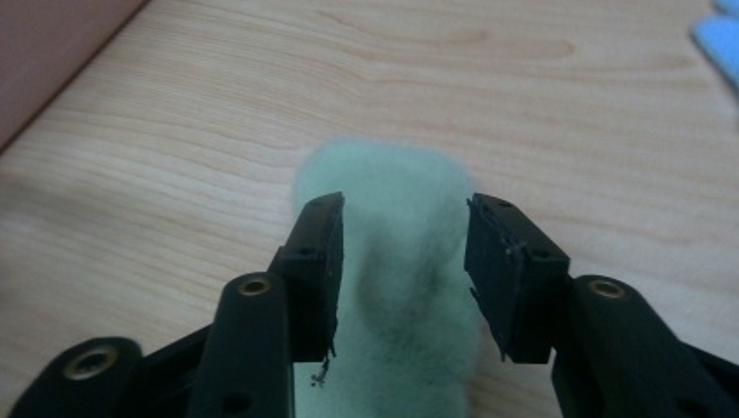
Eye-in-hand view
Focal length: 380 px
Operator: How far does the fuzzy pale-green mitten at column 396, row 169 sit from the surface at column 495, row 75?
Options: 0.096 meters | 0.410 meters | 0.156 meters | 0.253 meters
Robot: 0.096 meters
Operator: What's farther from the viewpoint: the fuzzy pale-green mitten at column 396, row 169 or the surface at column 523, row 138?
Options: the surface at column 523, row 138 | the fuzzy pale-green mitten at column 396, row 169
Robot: the surface at column 523, row 138
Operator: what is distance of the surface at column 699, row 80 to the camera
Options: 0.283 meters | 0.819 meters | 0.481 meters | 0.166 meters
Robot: 0.166 meters
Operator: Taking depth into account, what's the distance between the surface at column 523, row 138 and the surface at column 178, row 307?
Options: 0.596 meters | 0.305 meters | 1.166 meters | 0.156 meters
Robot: 0.156 meters
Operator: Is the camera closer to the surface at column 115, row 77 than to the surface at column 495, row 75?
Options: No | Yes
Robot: No
